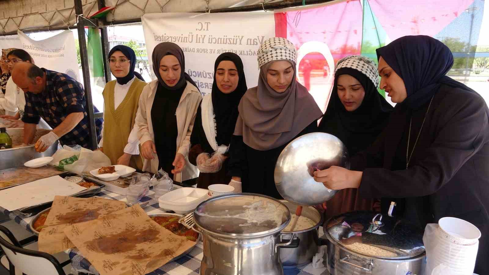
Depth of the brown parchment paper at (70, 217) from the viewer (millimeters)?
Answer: About 2031mm.
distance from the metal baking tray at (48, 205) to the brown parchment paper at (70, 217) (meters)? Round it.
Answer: About 0.28m.
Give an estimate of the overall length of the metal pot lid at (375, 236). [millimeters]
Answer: About 366mm.
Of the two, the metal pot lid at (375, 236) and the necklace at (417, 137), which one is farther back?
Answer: The necklace.
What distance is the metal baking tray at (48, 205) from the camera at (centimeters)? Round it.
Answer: About 221cm.
